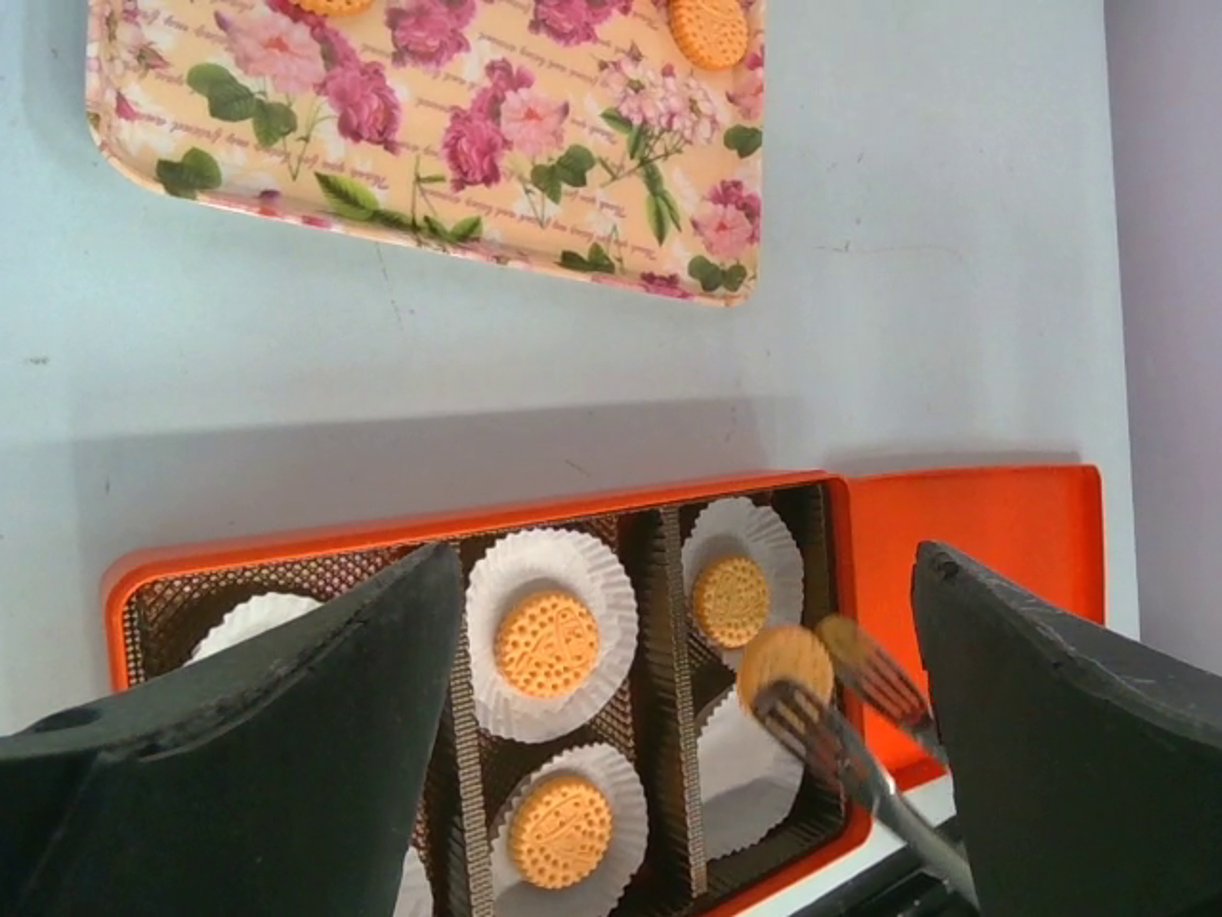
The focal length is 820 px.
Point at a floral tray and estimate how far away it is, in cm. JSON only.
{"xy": [506, 132], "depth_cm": 36.8}
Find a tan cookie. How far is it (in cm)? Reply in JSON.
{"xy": [545, 648], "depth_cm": 36.6}
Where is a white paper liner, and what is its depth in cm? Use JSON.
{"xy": [539, 558], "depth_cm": 36.4}
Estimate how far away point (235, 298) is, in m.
0.306
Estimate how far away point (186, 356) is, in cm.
29.6
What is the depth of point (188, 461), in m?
0.296
